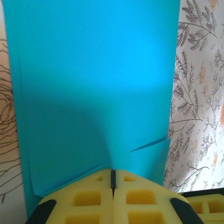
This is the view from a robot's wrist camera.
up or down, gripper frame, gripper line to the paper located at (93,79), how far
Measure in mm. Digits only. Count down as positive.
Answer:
-50
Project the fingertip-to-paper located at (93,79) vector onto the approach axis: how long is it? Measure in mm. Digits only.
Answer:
7
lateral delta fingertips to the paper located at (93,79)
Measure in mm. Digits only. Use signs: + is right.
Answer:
-8
